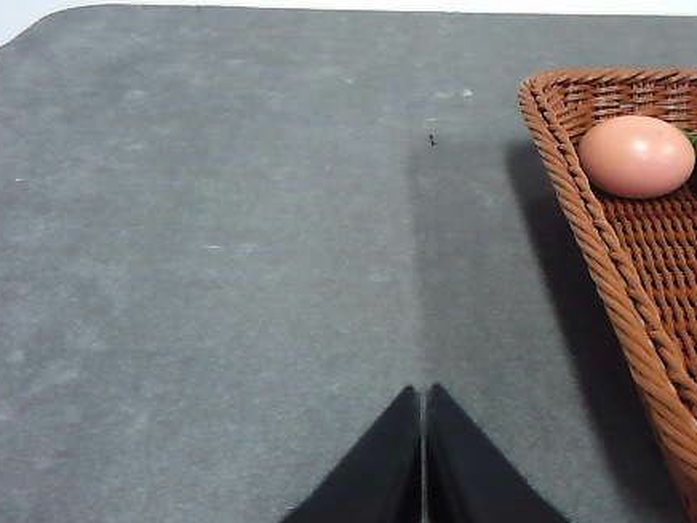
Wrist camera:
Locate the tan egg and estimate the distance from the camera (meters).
<637, 155>, 0.358 m
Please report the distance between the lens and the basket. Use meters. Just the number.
0.242
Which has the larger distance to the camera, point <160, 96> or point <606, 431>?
point <160, 96>
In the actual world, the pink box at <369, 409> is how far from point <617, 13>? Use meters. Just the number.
no pink box visible
